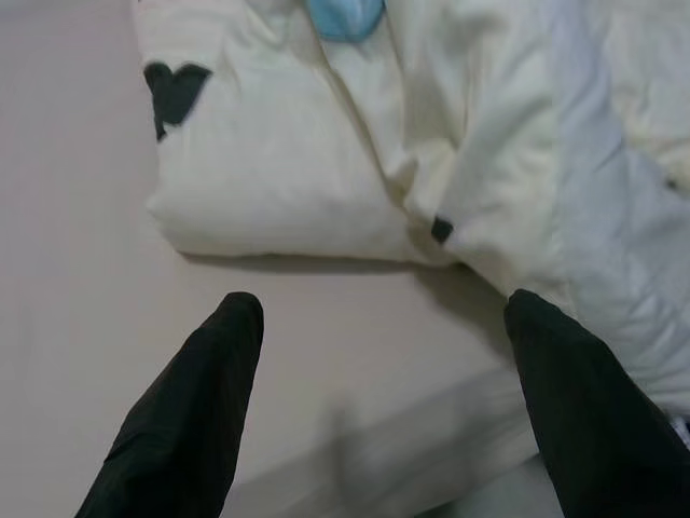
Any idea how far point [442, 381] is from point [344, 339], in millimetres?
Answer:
64
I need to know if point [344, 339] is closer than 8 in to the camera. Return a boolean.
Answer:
False
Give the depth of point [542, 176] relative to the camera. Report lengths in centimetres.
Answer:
16.4
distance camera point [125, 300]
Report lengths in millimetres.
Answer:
320
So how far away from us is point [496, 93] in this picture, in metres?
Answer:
0.169
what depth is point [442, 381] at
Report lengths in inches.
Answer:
10.0
